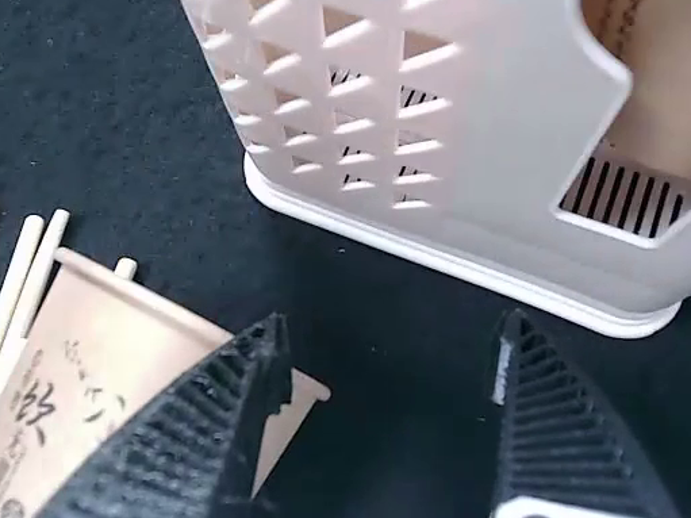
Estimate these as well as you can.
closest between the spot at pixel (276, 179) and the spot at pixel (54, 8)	the spot at pixel (276, 179)
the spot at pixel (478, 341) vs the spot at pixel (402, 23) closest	the spot at pixel (402, 23)
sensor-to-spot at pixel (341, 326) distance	189 mm
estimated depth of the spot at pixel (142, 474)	87 mm
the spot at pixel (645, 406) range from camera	178 mm
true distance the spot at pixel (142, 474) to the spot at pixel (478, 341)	120 mm
